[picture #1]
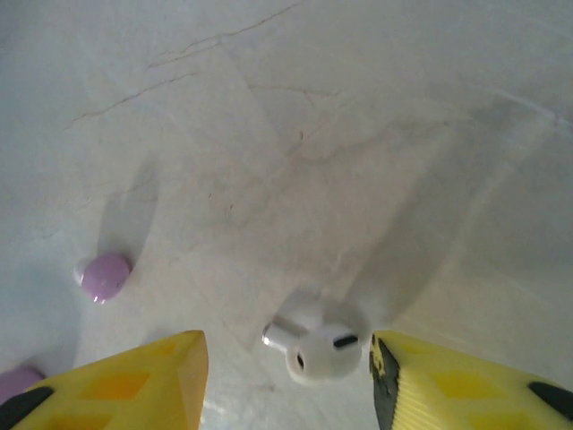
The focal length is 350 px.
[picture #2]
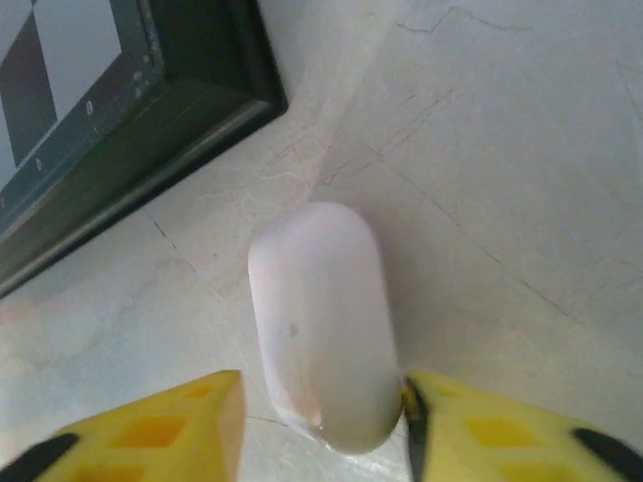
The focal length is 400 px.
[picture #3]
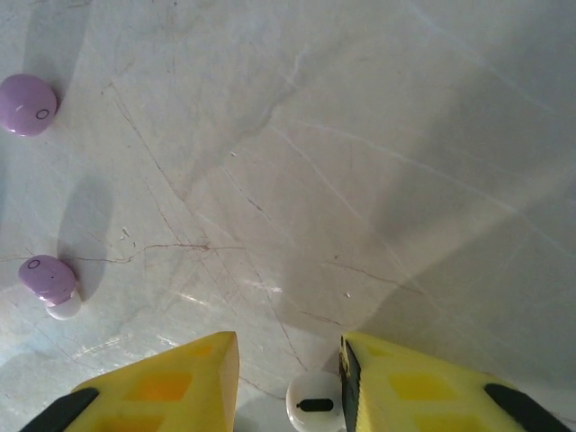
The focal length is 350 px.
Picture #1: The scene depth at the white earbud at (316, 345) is 97 mm.
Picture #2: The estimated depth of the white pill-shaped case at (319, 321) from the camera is 89 mm.
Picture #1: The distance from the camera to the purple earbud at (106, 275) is 135 mm.
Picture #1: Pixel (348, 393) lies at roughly 111 mm from the camera.
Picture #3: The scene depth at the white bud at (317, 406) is 93 mm.
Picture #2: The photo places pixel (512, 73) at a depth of 85 mm.
